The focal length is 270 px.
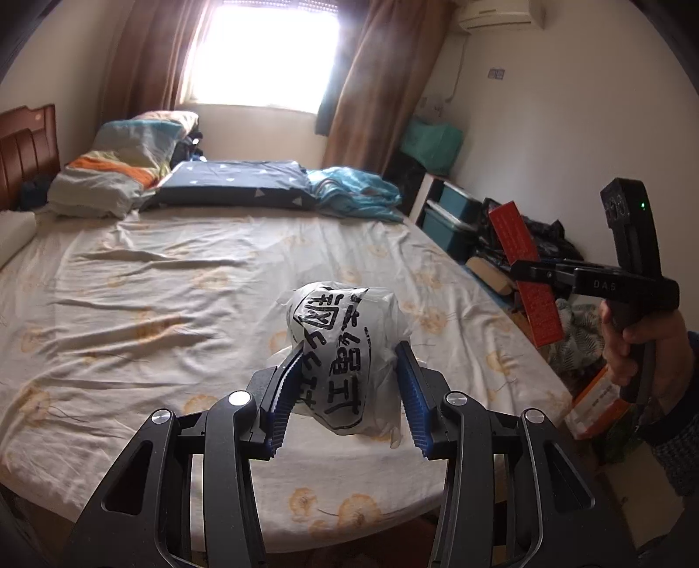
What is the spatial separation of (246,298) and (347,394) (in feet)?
1.551

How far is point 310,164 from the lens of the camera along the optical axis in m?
2.065

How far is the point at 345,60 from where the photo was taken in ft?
5.027

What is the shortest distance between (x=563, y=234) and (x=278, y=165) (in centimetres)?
147.8

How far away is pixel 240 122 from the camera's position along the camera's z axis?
167.2 centimetres

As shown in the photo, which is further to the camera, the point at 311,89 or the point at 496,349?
the point at 311,89

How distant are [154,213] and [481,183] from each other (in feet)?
6.465

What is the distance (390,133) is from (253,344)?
7.219ft

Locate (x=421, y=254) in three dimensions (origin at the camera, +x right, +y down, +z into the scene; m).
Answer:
(0.256, -0.104, 0.897)

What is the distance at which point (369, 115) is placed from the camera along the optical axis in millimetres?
1802

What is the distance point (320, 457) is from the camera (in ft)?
0.981

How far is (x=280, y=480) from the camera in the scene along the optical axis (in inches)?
10.22

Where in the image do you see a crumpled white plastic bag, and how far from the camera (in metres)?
(345,350), 0.102 metres

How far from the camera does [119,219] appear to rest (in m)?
0.685

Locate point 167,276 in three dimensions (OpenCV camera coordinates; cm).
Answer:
(-41.0, -2.0, 51.7)

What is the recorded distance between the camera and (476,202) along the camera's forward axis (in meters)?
1.549

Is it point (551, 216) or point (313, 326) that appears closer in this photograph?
point (313, 326)

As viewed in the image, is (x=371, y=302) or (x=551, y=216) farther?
(x=551, y=216)
